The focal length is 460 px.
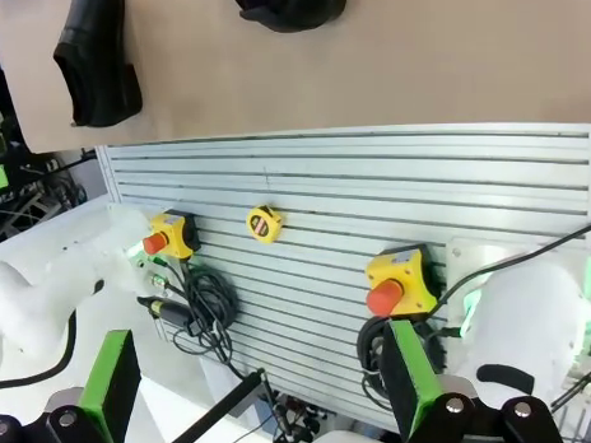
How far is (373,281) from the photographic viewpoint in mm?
614

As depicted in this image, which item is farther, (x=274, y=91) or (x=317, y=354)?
(x=317, y=354)

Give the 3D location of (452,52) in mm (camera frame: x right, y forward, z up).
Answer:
(134, 355, 139)

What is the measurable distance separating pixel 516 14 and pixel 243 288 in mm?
711

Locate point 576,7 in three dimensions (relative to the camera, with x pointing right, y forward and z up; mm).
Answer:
(216, 277, 157)

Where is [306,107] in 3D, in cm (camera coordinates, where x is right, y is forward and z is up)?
(1.2, 46.7, 11.7)

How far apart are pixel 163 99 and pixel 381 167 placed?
1.000ft

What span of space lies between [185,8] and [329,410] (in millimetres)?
815

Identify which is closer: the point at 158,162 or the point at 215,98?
the point at 215,98

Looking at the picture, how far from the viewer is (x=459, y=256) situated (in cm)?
58.0

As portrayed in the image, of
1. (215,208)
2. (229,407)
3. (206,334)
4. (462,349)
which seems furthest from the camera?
(206,334)

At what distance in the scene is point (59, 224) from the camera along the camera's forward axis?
6.498 ft

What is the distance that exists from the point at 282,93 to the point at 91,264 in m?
0.604

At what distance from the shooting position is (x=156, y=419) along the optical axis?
1278 mm

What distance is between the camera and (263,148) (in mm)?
715

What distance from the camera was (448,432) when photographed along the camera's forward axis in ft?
0.302

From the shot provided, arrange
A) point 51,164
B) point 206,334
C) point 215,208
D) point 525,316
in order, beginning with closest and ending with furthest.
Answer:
point 525,316 → point 215,208 → point 206,334 → point 51,164

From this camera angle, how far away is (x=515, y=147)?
0.484m

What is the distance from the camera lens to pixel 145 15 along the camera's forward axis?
1.777 feet

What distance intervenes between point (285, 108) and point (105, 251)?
59.0cm

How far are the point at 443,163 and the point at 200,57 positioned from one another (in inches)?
12.65

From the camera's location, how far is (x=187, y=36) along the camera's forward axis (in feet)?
1.692

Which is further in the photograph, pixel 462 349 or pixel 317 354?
pixel 317 354
